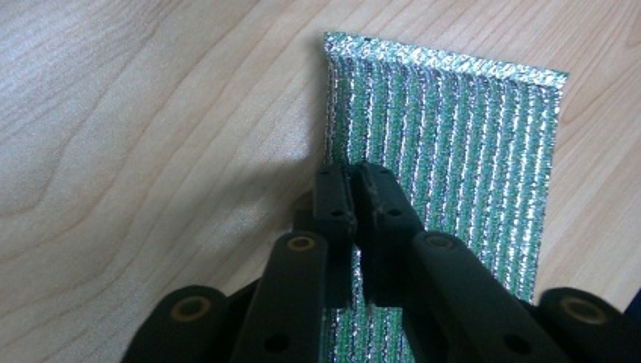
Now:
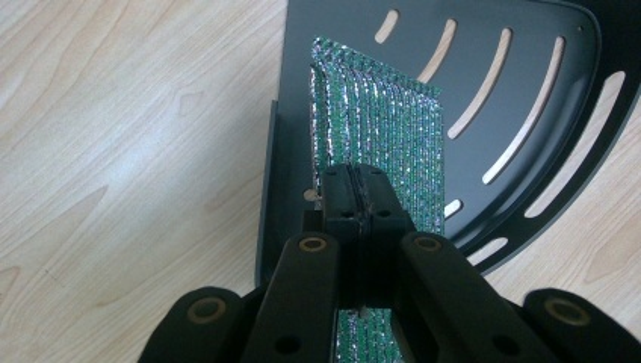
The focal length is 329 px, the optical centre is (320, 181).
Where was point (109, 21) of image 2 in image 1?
out of view
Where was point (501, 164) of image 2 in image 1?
out of view
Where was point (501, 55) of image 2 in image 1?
out of view
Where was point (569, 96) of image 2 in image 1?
out of view
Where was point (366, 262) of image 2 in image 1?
moved
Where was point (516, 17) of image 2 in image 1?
out of view
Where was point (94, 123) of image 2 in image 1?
out of view
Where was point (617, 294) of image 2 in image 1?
out of view
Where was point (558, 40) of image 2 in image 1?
out of view
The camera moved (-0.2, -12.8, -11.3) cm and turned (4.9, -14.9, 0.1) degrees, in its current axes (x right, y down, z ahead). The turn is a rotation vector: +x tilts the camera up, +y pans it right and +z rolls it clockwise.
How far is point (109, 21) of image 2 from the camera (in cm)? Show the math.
Same point in image 1: out of view, so can't triangulate
Depth ≈ 20.0 cm
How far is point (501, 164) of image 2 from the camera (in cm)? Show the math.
Same point in image 1: out of view, so can't triangulate
Depth ≈ 22.6 cm
